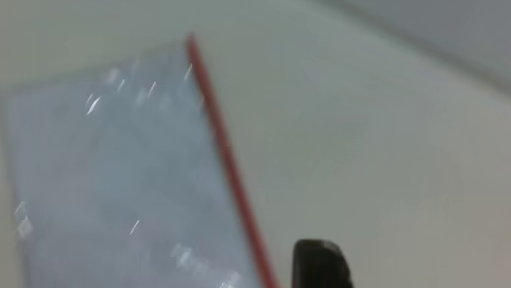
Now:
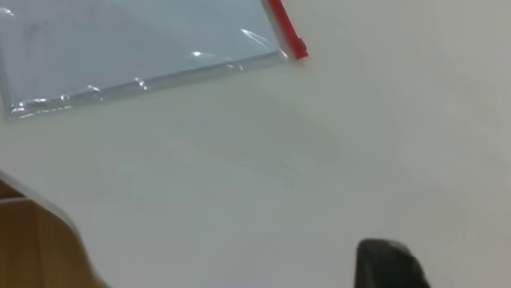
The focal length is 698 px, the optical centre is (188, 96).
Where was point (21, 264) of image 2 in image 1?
out of view
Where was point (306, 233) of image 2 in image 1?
out of view
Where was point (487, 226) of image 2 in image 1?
out of view
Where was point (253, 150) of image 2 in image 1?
out of view
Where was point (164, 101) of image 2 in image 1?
out of view
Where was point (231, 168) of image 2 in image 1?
out of view
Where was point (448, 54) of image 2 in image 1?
out of view
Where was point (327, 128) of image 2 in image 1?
out of view
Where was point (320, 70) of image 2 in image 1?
out of view
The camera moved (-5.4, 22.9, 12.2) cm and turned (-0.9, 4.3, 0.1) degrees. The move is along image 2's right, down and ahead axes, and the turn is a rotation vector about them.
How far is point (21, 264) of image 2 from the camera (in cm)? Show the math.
Match in image 1: out of view, so can't triangulate
Depth ≈ 124.4 cm
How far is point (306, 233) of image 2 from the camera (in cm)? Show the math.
Match in image 1: out of view, so can't triangulate
Depth ≈ 49.0 cm
